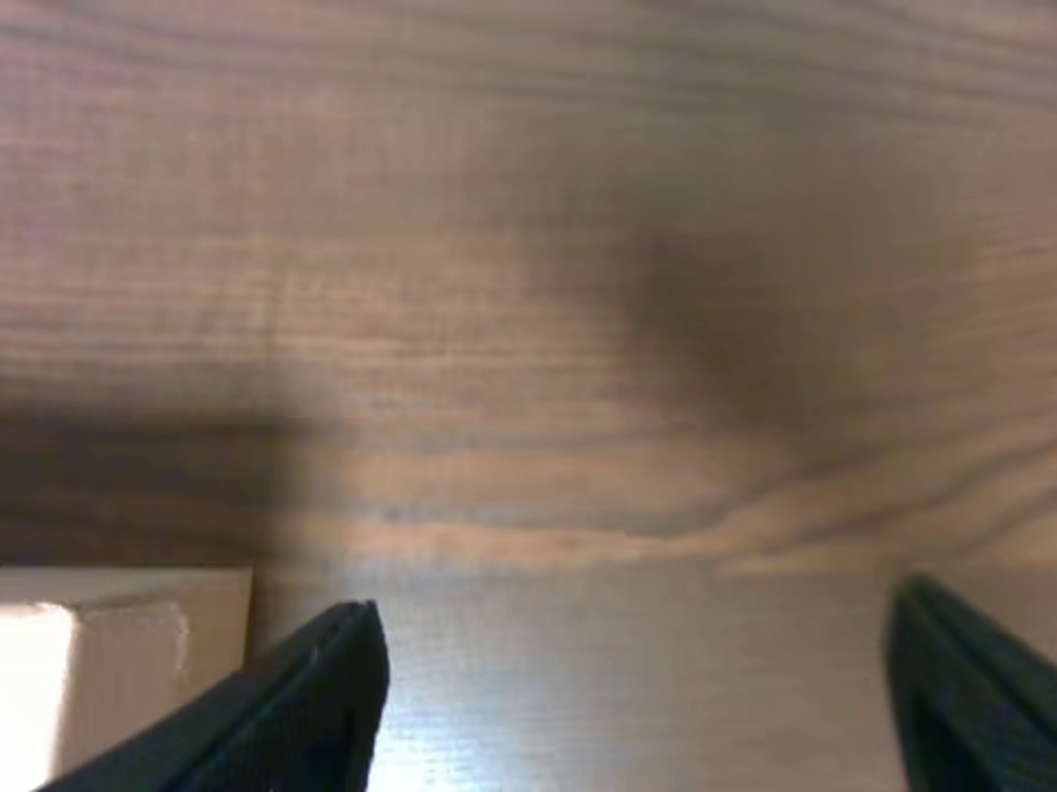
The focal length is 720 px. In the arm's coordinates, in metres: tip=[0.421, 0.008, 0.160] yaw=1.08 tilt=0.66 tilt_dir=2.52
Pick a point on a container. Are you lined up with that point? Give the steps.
Container: pixel (31, 674)
Spot straight below the gripper: (571, 594)
Error right in the picture ≈ -0.117 m
Error up in the picture ≈ -0.013 m
Picture right, in the arm's axes = (cos(yaw), sin(yaw)) = (cos(1.08), sin(1.08)) = (0.471, 0.882)
Picture up, in the arm's axes = (-sin(yaw), cos(yaw)) = (-0.882, 0.471)
Move = error right * picture right + error up * picture up = -0.117 * (0.471, 0.882) + (-0.013) * (-0.882, 0.471) = (-0.044, -0.109) m
New position = tip + move = (0.421, 0.008) + (-0.044, -0.109) = (0.377, -0.101) m
Distance to move = sqrt((-0.044)^2 + (-0.109)^2) = 0.118 m
Lined up (within 0.02 m)? 0.118 >= 0.02, so no
